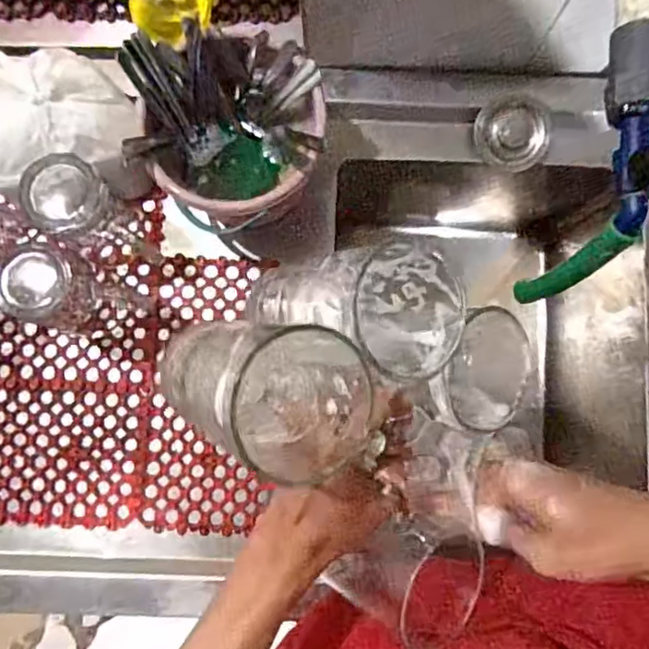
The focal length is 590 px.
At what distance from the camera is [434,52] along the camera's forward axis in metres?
0.67

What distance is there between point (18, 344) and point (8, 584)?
0.822ft

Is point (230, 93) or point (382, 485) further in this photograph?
point (230, 93)

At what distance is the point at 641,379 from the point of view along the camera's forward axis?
684 mm

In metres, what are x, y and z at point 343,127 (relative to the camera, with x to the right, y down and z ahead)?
(0.022, -0.228, 0.685)

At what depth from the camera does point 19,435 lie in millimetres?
654

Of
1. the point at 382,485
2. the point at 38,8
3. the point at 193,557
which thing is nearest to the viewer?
the point at 382,485

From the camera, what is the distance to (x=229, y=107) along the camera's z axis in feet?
1.89

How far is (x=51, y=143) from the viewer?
57.4 cm

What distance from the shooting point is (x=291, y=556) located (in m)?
0.39

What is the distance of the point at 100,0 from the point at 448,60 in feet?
1.38

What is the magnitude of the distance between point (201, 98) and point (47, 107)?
15.0cm

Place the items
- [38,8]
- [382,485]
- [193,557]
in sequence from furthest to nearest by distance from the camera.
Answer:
[38,8] > [193,557] > [382,485]

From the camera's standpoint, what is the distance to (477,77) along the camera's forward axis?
0.67 m

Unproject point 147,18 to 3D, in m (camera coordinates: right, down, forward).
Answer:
(-0.190, -0.327, 0.629)

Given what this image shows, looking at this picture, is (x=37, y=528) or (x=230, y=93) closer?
(x=230, y=93)

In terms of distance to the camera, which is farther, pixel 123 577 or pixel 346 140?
pixel 346 140

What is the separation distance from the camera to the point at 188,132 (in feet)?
1.89

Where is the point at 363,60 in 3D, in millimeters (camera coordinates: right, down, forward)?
(45, -306, 683)

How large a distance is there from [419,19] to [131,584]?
0.68m

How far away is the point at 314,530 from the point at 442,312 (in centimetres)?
16.5

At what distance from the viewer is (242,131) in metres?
0.59

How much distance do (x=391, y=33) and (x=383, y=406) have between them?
48.3 cm
